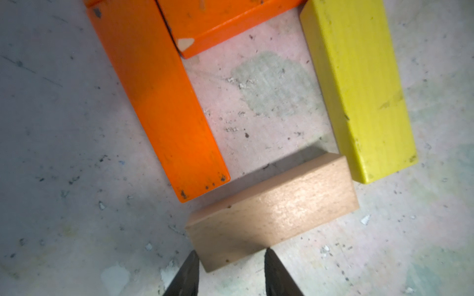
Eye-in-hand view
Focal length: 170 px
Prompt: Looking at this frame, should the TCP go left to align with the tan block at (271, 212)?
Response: no

